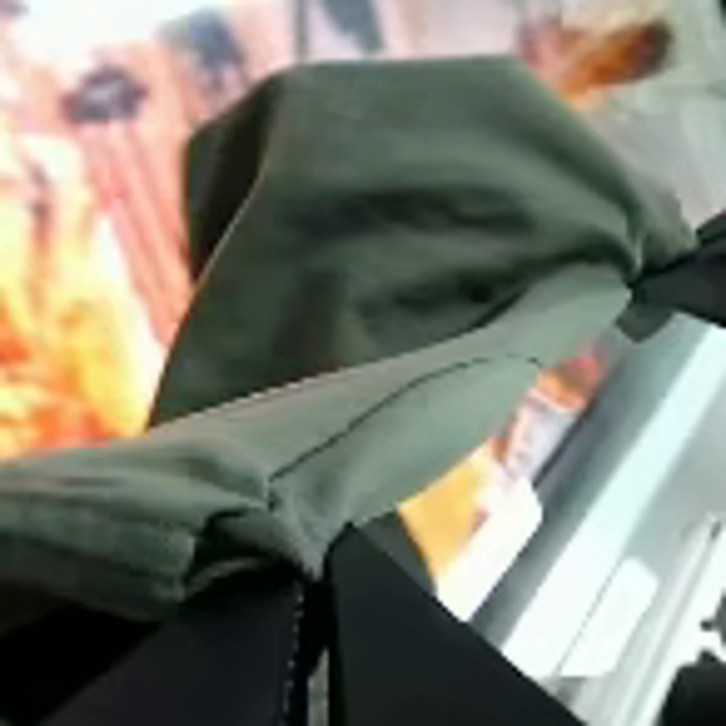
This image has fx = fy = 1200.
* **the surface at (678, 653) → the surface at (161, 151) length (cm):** 42.7
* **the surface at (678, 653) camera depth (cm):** 68.7
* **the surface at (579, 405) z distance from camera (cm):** 67.8
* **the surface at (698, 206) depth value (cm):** 86.8
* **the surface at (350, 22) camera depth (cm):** 56.6
